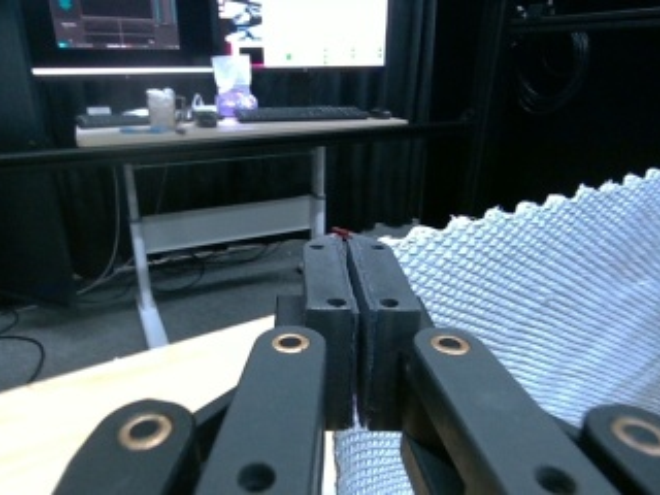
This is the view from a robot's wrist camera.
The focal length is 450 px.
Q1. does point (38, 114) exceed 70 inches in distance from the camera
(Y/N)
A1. N

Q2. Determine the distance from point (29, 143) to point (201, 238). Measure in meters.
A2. 0.656 meters

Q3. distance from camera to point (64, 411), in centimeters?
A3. 40.7 centimeters

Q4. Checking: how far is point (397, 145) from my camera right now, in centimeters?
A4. 242.1 centimeters

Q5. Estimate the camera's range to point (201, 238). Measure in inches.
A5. 67.5 inches

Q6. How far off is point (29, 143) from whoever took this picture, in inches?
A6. 49.6 inches

